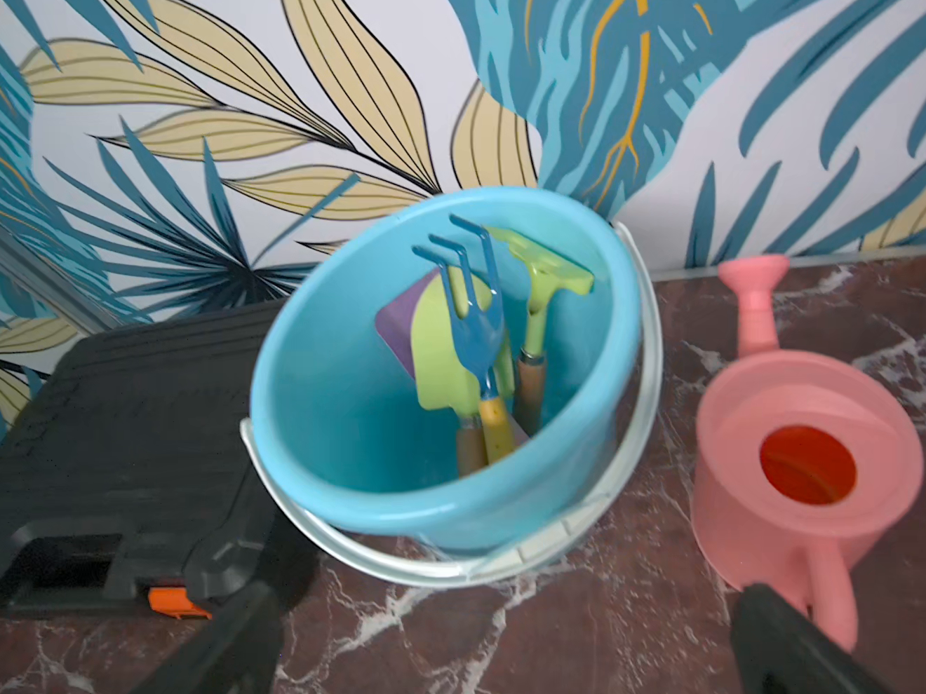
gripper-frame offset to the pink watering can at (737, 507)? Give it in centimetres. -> 11.2cm to the right, 8.3cm down and 10.9cm forward
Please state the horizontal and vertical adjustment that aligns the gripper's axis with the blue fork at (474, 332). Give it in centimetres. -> 2.2cm to the left and 5.2cm down
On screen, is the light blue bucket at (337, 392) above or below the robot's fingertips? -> Above
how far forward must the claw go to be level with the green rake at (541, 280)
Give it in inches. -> ~9.3in
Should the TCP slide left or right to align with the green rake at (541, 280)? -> Right
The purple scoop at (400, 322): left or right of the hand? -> Left
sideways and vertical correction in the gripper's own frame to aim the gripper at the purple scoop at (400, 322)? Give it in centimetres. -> 7.8cm to the left and 5.8cm down
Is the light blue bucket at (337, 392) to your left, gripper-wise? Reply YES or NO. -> YES
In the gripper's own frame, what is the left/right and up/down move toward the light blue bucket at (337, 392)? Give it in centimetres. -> 11.1cm to the left and 8.1cm down
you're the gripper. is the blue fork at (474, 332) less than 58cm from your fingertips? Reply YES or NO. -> YES
